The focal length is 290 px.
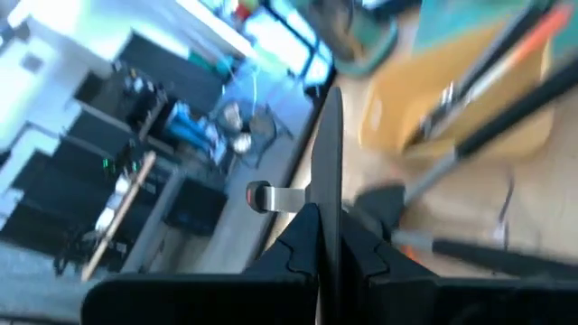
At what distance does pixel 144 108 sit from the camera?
300.2cm

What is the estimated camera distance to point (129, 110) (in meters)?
2.908

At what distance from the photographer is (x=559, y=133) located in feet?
0.956

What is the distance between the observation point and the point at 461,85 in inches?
13.33

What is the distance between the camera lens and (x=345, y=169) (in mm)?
517

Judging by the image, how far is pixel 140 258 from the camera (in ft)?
9.360

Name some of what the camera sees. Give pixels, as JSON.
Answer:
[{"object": "black utensil", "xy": [327, 171]}]

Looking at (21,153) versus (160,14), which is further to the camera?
(160,14)

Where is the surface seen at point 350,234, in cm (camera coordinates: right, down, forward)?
(1.6, 1.9, 7.9)

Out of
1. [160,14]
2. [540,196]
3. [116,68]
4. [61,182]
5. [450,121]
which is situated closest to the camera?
[540,196]

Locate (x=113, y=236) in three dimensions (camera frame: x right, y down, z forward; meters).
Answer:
(-1.692, 0.679, 2.749)

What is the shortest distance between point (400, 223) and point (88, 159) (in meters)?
3.666

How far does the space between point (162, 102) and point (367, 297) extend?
3313mm

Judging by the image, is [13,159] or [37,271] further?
[37,271]

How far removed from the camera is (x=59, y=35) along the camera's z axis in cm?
374.3

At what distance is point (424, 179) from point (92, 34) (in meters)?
4.996

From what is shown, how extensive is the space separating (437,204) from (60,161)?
3766 mm

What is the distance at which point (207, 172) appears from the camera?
135.61 inches
